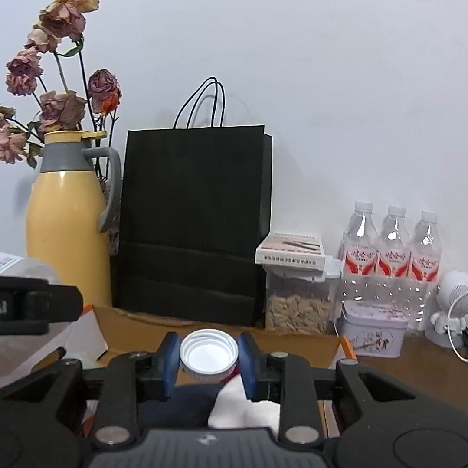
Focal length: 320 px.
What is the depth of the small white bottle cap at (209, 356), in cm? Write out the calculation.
Actual size ≈ 2.1 cm
Opposite edges: (209, 328), (209, 378)
Apparent size = 378 - 328 = 50 px
Depth = focal length × actual size / apparent size = 320 × 2.1 / 50 = 13.4 cm
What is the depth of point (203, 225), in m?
0.513
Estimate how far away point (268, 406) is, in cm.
21.4
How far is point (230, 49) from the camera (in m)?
0.532
